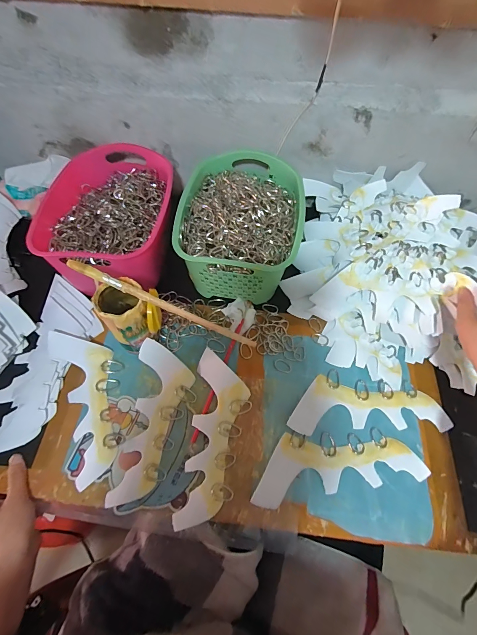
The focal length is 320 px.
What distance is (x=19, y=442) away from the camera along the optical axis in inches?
17.23

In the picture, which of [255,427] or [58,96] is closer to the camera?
[255,427]

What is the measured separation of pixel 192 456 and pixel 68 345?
25.9 centimetres

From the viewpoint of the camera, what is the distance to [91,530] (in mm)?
996

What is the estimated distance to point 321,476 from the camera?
0.43 metres

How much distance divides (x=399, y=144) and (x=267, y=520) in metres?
0.64

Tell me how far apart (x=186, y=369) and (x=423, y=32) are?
581 millimetres

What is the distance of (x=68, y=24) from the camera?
465 millimetres

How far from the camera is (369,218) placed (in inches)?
22.61

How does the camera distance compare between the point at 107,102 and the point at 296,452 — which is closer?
the point at 296,452

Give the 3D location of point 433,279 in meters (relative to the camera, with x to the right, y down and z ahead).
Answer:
(0.292, -0.057, 0.475)

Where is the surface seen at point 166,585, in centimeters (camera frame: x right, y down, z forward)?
(-9.4, 35.2, 41.6)

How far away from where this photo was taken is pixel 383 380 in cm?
49.7

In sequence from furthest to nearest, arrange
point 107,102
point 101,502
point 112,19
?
1. point 107,102
2. point 112,19
3. point 101,502

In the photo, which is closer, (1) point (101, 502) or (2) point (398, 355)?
(1) point (101, 502)

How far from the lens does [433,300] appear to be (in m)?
0.47

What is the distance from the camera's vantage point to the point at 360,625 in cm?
40.8

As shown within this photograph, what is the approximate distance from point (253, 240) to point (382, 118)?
30.6 centimetres

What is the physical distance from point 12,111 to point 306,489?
2.664 ft

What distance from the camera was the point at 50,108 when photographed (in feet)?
1.90

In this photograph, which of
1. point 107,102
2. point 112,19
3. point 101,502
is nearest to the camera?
point 101,502

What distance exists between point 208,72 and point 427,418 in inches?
24.89

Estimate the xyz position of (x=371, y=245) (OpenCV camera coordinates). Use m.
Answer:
(0.221, -0.121, 0.528)
